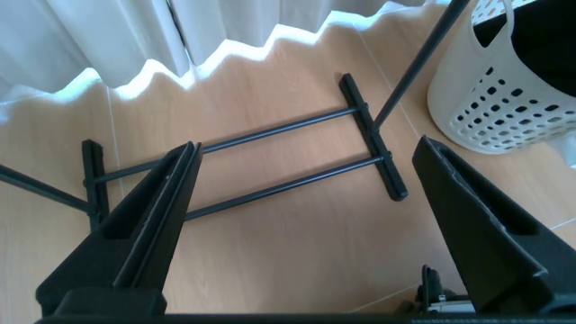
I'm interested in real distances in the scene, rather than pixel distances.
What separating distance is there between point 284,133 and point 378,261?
42.6cm

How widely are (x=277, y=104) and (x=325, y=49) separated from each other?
0.907ft

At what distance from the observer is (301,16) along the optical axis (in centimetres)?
91.5

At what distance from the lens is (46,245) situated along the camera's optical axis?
0.714m

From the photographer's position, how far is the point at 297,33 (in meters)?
1.003

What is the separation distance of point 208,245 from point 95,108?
536 millimetres

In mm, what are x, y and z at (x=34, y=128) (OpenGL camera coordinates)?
(-717, 96, -832)

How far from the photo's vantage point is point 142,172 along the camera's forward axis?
79.3 centimetres

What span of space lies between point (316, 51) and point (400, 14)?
1.202 ft

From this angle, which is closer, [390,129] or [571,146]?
[571,146]

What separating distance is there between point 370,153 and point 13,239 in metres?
0.948

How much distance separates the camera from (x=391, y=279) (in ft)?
2.366

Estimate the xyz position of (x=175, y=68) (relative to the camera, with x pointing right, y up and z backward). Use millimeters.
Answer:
(-323, 273, -859)

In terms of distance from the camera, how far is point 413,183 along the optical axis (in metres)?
0.814

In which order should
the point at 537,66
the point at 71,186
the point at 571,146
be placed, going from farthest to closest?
the point at 71,186, the point at 571,146, the point at 537,66

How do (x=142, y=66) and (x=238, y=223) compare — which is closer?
(x=238, y=223)

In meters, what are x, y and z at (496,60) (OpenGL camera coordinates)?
(0.432, 0.207, -0.595)

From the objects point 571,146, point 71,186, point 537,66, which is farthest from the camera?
point 71,186

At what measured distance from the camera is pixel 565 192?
0.823 metres

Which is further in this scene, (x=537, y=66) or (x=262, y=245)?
(x=262, y=245)

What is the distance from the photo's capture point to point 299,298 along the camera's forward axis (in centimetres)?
70.3

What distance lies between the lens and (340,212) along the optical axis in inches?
30.60

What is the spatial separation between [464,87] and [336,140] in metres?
0.347
